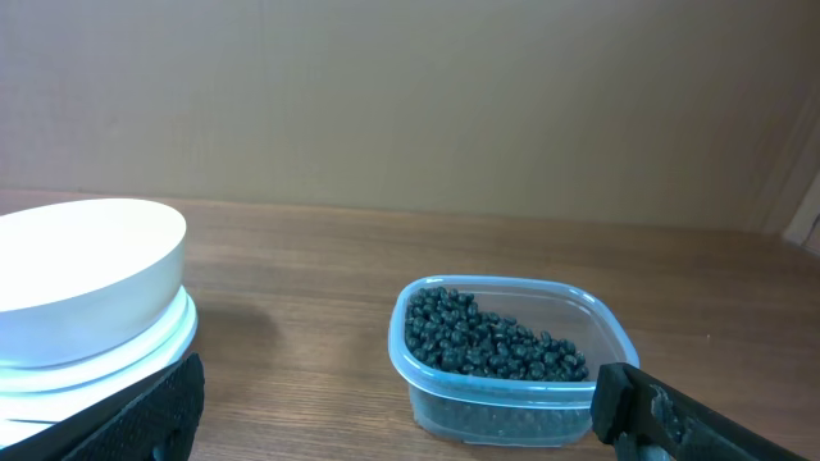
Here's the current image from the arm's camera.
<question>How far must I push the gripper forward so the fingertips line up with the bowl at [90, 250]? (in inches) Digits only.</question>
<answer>10.1</answer>
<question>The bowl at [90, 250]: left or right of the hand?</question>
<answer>left</answer>
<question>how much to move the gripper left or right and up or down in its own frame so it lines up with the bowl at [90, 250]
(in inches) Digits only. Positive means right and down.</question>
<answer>(-11.3, 3.9)</answer>
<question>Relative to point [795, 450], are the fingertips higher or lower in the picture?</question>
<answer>higher</answer>
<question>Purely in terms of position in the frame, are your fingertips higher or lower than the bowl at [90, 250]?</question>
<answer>lower</answer>
